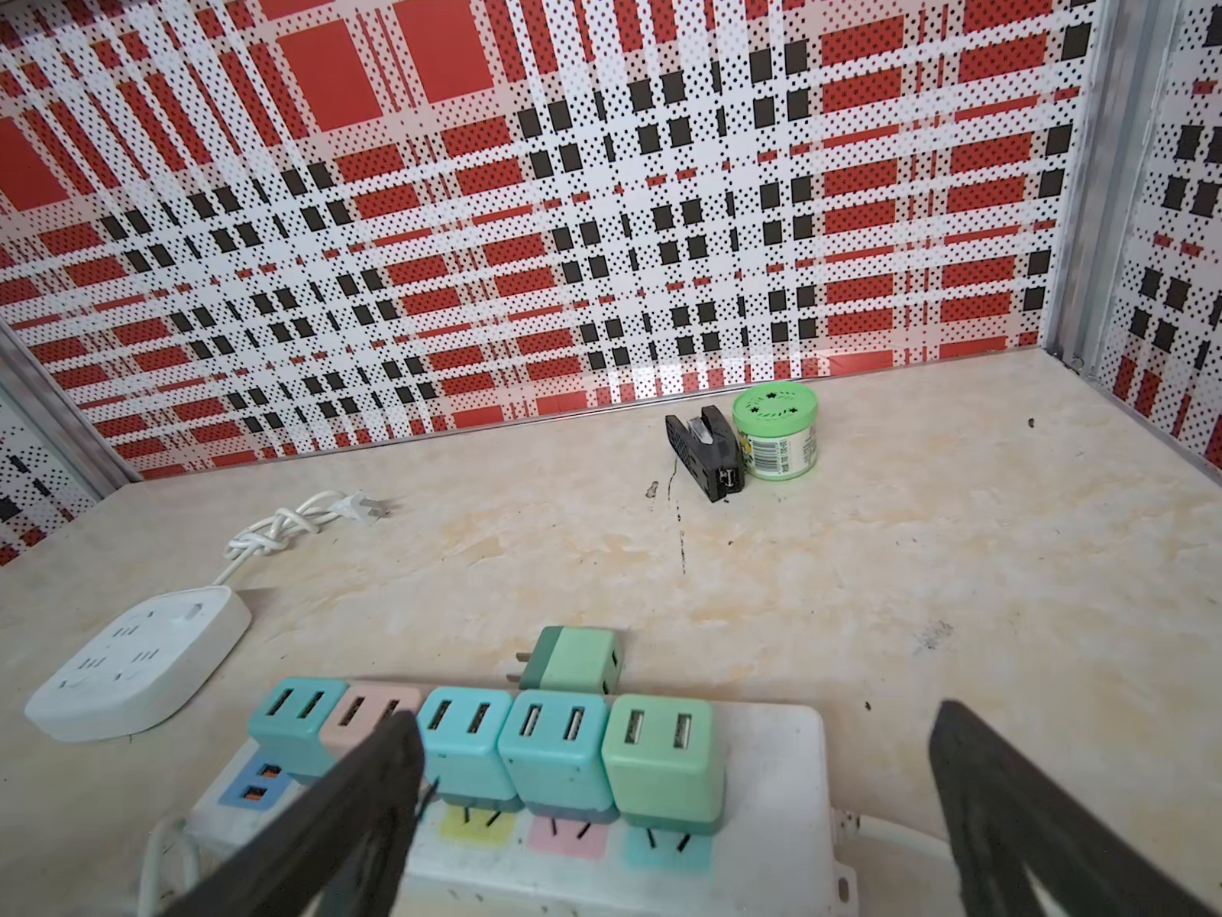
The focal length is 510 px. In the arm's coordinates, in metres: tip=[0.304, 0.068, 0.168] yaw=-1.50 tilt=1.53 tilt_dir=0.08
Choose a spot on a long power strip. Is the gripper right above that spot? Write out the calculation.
Long power strip: at (520, 861)
Going straight down, the gripper lands: below the image
Gap right in the image: about -0.084 m
Gap up in the image: about 0.045 m
Image right, in the arm's axes = (cos(yaw), sin(yaw)) = (cos(-1.50), sin(-1.50)) = (0.071, -0.997)
Image up, in the arm's axes = (-sin(yaw), cos(yaw)) = (0.997, 0.071)
Move = gap right * image right + gap up * image up = -0.084 * (0.071, -0.997) + 0.045 * (0.997, 0.071) = (0.039, 0.087) m
Goal = tip + move = (0.304, 0.068) + (0.039, 0.087) = (0.343, 0.155) m
Length of the move = sqrt(0.039^2 + 0.087^2) = 0.095 m
Lined up (within 0.02 m)? 0.095 >= 0.02, so no
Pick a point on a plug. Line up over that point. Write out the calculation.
Plug: at (663, 750)
Going straight down, the gripper lands: below the image
Gap right in the image: about -0.016 m
Gap up in the image: about 0.051 m
Image right, in the arm's axes = (cos(yaw), sin(yaw)) = (cos(-1.50), sin(-1.50)) = (0.071, -0.997)
Image up, in the arm's axes = (-sin(yaw), cos(yaw)) = (0.997, 0.071)
Move = gap right * image right + gap up * image up = -0.016 * (0.071, -0.997) + 0.051 * (0.997, 0.071) = (0.050, 0.020) m
Goal = tip + move = (0.304, 0.068) + (0.050, 0.020) = (0.354, 0.088) m
Length of the move = sqrt(0.050^2 + 0.020^2) = 0.054 m
Lined up before the move (within 0.02 m)? 0.054 >= 0.02, so no
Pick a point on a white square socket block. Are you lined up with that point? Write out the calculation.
White square socket block: at (149, 660)
Going straight down, the gripper lands: below the image
Gap right in the image: about -0.376 m
Gap up in the image: about 0.179 m
Image right, in the arm's axes = (cos(yaw), sin(yaw)) = (cos(-1.50), sin(-1.50)) = (0.071, -0.997)
Image up, in the arm's axes = (-sin(yaw), cos(yaw)) = (0.997, 0.071)
Move = gap right * image right + gap up * image up = -0.376 * (0.071, -0.997) + 0.179 * (0.997, 0.071) = (0.152, 0.388) m
Goal = tip + move = (0.304, 0.068) + (0.152, 0.388) = (0.456, 0.456) m
Length of the move = sqrt(0.152^2 + 0.388^2) = 0.417 m
Lined up (within 0.02 m)? 0.417 >= 0.02, so no
